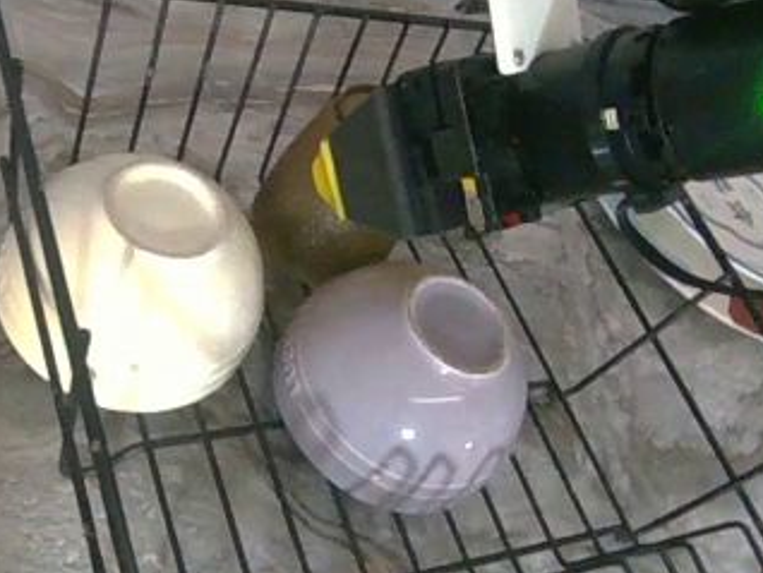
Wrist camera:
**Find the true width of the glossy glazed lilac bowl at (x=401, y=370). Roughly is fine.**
My estimate is 0.11 m.

